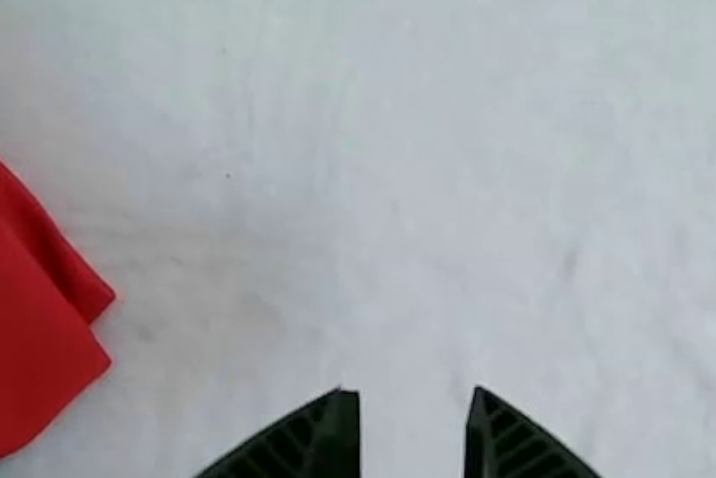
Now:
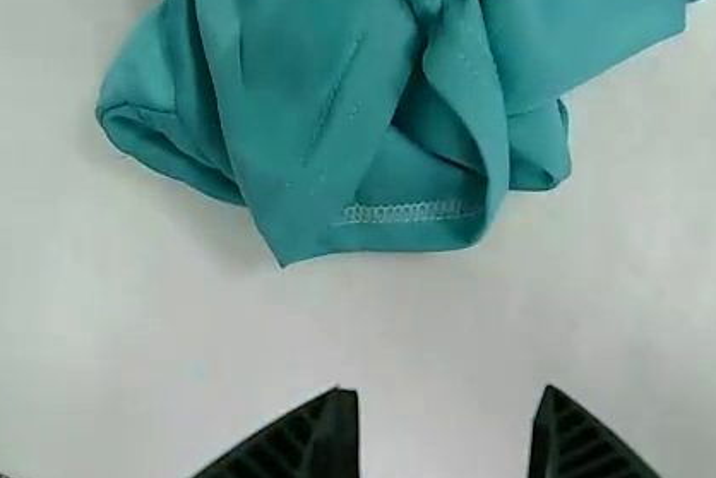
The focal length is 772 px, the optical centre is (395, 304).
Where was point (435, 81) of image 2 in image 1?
out of view
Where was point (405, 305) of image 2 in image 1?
out of view
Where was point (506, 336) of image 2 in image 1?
out of view
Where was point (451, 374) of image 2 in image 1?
out of view
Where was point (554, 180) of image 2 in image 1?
out of view
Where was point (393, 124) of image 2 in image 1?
out of view
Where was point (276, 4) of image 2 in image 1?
out of view
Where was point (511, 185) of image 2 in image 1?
out of view
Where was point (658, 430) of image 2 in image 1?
out of view
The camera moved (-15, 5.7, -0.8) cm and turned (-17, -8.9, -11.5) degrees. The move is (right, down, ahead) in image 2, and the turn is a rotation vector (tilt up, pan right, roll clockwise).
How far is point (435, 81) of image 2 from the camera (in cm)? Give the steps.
Match in image 1: out of view, so can't triangulate
Depth by eye: about 18.9 cm
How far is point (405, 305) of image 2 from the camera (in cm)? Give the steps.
Match in image 1: out of view, so can't triangulate
Depth by eye: about 25.0 cm
